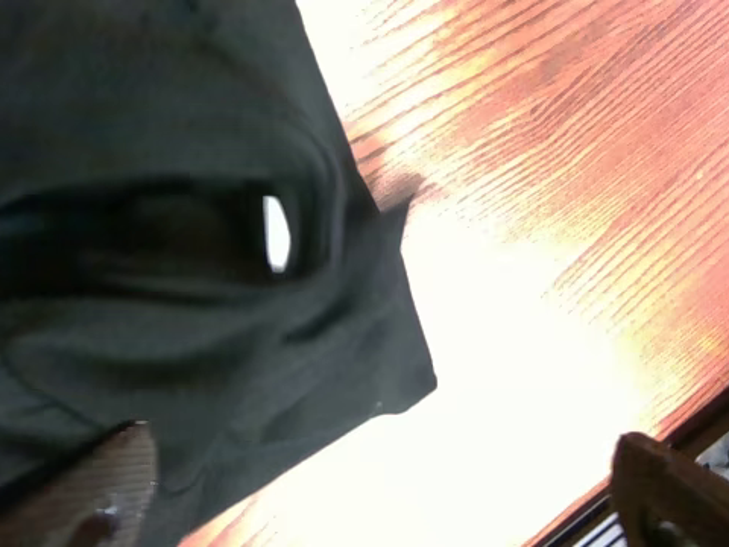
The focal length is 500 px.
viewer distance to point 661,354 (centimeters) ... 34
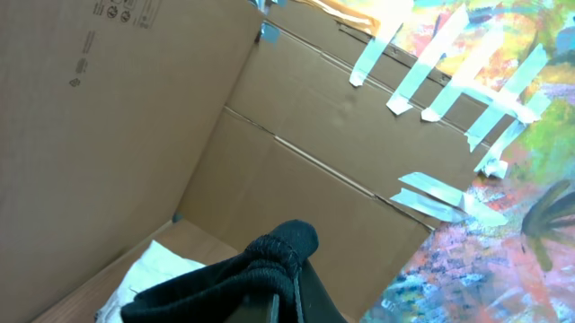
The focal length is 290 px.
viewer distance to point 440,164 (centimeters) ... 89
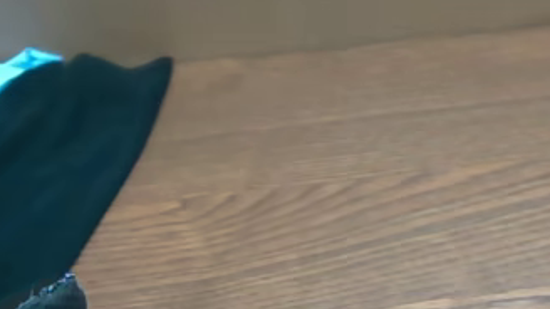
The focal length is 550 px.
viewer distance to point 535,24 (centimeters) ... 60
